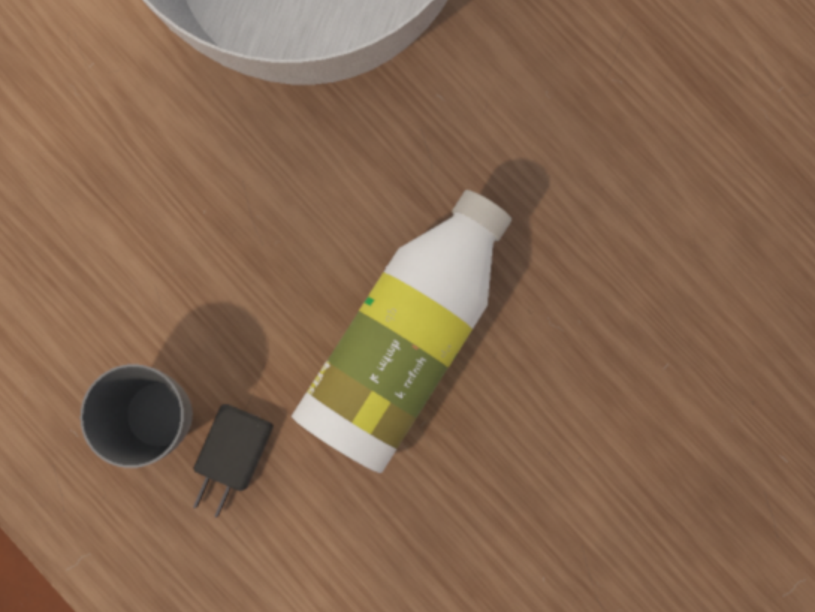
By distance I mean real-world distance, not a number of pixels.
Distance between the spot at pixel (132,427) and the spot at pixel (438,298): 188 mm
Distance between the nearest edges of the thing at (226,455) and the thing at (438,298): 16 mm
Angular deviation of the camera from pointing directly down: 5°
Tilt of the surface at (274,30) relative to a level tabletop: 0°
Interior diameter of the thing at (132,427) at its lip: 50 mm
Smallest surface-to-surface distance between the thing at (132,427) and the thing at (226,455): 10 mm
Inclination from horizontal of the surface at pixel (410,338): 9°
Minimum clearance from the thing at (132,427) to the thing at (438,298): 53 mm
